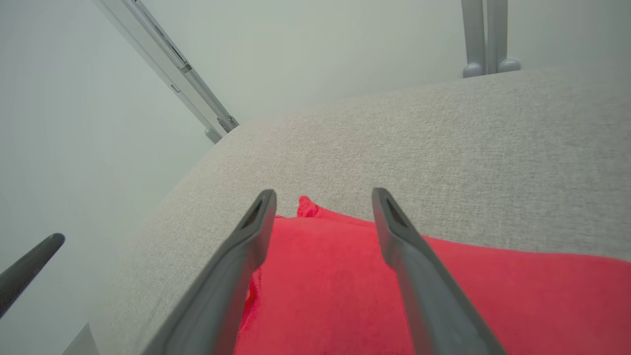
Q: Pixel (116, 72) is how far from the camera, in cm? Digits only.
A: 82.8
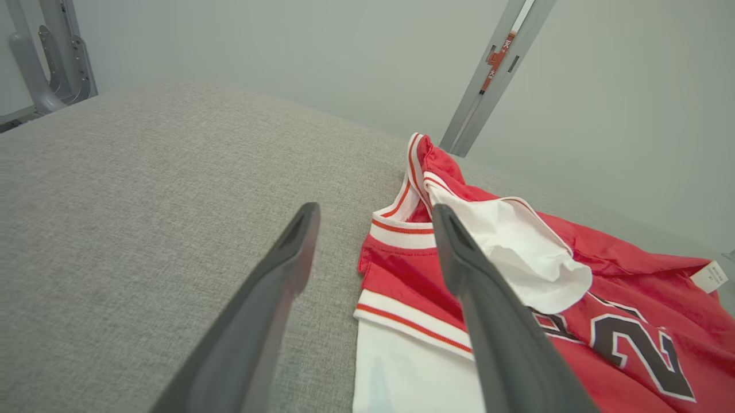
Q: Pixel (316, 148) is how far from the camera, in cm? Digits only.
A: 31.2
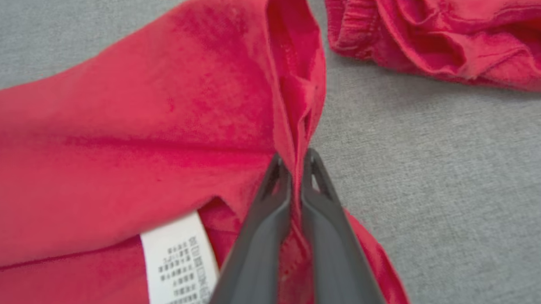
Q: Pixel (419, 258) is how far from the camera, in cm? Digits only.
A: 12.3
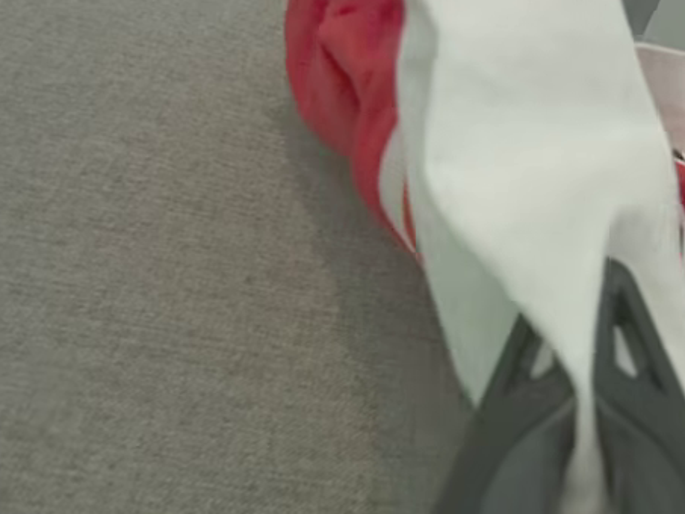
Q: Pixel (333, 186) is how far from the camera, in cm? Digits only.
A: 22.0
